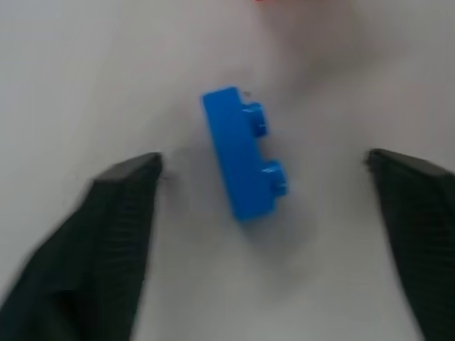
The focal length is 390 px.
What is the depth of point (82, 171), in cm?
10.7
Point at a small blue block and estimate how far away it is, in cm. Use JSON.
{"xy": [244, 154], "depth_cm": 9.3}
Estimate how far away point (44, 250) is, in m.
0.065
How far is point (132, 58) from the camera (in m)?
0.116
